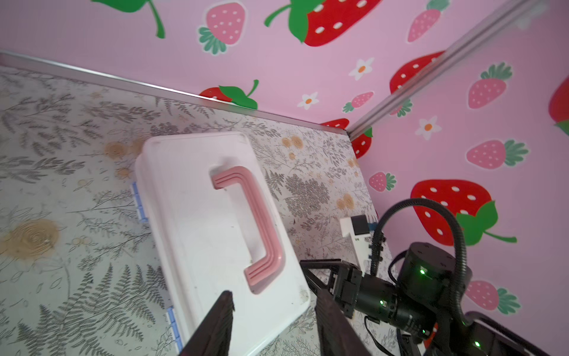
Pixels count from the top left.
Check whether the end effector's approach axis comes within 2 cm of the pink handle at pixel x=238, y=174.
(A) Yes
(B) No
B
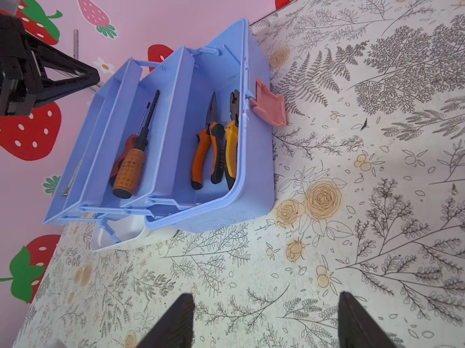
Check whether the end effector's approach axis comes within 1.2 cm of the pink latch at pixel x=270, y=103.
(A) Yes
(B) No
B
